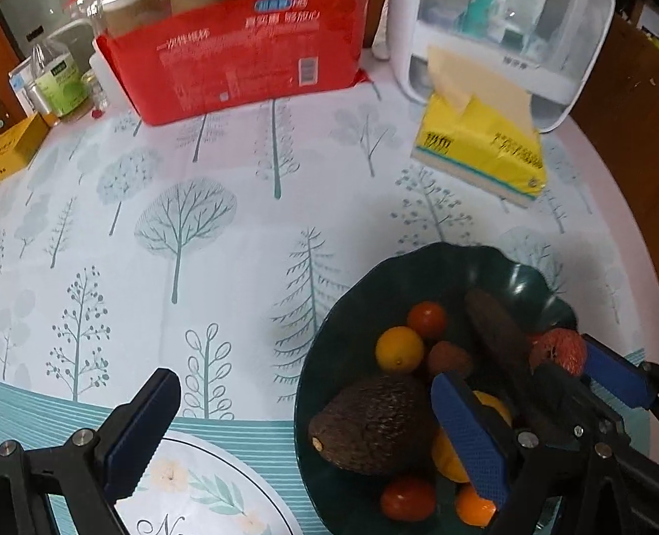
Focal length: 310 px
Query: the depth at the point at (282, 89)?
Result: Roughly 0.320 meters.
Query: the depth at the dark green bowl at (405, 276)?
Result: Roughly 0.212 meters.
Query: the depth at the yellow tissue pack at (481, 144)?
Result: Roughly 0.243 meters.
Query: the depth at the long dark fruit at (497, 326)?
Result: Roughly 0.181 meters.
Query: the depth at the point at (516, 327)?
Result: Roughly 0.176 meters.
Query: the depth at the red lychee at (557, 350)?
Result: Roughly 0.115 meters.
